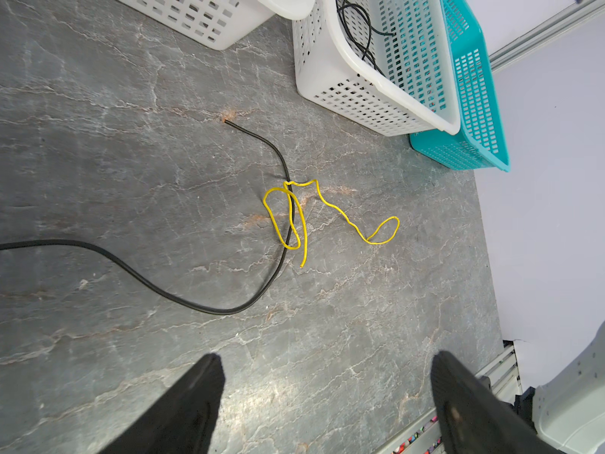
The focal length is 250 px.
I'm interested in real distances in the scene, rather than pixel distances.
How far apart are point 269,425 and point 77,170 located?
23.9cm

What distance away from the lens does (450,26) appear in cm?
55.2

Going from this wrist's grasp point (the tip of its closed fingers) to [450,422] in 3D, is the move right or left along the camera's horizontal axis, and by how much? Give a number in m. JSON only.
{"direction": "right", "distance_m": 0.041}

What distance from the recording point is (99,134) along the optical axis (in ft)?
0.645

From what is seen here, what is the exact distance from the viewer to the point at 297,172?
0.297 metres

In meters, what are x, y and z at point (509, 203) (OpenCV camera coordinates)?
(0.566, -0.060, 0.649)

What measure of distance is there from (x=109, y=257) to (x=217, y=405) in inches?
5.44

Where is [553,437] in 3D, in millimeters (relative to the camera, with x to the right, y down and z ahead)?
(321, 251, 303)

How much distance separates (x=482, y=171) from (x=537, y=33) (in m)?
0.341

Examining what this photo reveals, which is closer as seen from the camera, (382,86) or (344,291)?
(382,86)

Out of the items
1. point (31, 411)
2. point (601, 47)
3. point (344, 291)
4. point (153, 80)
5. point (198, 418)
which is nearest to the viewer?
point (198, 418)

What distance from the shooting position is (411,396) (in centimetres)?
35.1

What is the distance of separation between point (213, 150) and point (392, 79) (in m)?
0.346

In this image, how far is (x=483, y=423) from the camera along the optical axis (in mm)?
63

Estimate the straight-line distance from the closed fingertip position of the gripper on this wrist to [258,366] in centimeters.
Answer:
16.2

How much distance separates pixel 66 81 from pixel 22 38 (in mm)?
29

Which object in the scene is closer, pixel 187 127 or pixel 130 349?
pixel 130 349

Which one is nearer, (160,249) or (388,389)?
(160,249)

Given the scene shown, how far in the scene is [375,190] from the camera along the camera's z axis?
1.252 ft

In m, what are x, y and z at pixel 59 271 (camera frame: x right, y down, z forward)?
(-0.151, 0.026, 0.173)

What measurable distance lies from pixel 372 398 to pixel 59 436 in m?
0.281

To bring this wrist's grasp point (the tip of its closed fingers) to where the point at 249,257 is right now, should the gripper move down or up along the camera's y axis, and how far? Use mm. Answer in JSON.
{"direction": "up", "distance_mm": 23}

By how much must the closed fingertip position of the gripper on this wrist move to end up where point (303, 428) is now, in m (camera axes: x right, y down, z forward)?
(-0.005, 0.132, 0.155)

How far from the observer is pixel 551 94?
589mm

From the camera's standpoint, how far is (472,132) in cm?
56.1

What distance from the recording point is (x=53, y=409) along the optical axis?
162mm

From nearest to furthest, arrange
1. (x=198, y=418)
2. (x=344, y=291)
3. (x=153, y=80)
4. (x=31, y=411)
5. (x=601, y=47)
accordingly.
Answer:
(x=198, y=418) < (x=31, y=411) < (x=153, y=80) < (x=344, y=291) < (x=601, y=47)
